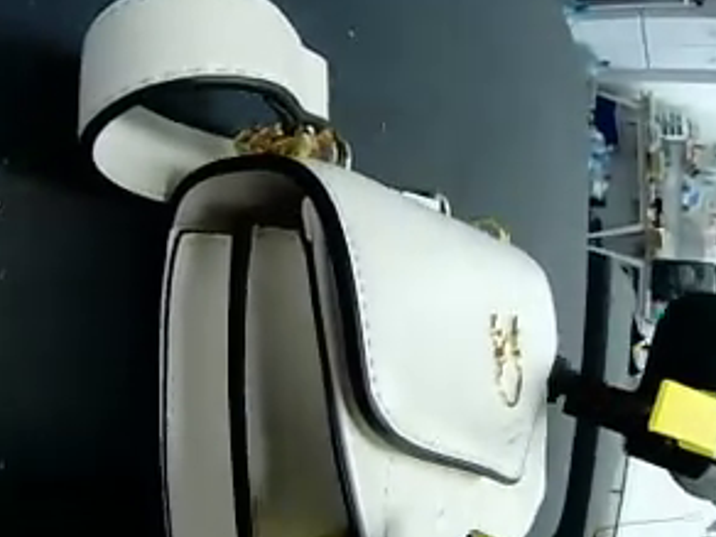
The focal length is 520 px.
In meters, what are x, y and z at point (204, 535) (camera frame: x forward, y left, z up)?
(0.109, 0.039, -0.063)

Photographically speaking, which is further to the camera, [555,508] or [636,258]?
[636,258]

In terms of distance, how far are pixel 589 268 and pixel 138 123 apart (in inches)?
42.10

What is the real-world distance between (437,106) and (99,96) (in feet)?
0.65

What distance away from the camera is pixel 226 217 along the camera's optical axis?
11.5 cm

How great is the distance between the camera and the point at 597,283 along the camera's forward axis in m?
1.02

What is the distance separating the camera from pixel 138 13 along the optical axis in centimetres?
8.4

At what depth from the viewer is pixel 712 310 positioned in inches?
10.65

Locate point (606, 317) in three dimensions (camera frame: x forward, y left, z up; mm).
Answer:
(991, -516, -90)

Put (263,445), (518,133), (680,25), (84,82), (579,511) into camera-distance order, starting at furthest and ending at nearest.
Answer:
(680,25) > (579,511) > (518,133) > (263,445) > (84,82)

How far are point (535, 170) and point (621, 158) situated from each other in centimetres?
466.1

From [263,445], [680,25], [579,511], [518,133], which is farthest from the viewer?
[680,25]

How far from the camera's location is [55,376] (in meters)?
0.10

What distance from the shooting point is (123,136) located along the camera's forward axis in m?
0.10

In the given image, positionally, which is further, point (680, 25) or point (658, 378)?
point (680, 25)

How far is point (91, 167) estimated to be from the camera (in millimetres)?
103

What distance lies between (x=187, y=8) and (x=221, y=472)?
100 millimetres

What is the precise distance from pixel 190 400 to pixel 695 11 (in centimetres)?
442.0

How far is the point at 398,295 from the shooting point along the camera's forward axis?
0.10 meters

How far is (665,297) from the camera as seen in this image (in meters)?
4.12

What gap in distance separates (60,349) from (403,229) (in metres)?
0.08

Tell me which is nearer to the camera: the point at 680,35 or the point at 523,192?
the point at 523,192

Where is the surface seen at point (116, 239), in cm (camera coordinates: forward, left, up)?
(11.1, 5.6, 0.8)
